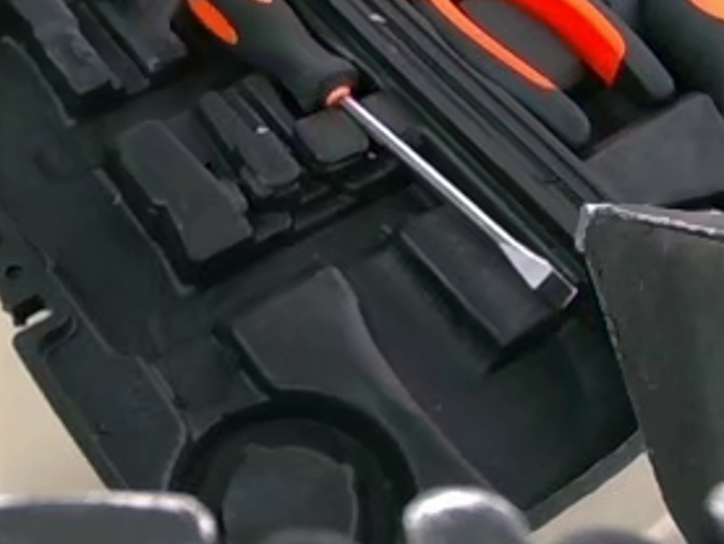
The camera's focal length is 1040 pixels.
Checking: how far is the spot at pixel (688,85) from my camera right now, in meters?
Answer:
0.330 metres
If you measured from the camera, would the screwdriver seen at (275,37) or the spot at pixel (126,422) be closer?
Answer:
The spot at pixel (126,422)
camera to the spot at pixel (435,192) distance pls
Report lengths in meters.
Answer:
0.301 metres
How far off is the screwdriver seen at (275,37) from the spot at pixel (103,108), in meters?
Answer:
0.058 metres
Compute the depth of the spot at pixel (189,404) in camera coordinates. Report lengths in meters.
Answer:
0.258 metres
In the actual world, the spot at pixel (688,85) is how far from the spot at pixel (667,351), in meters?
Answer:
0.256 metres
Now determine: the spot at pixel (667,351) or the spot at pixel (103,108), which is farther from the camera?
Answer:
The spot at pixel (103,108)
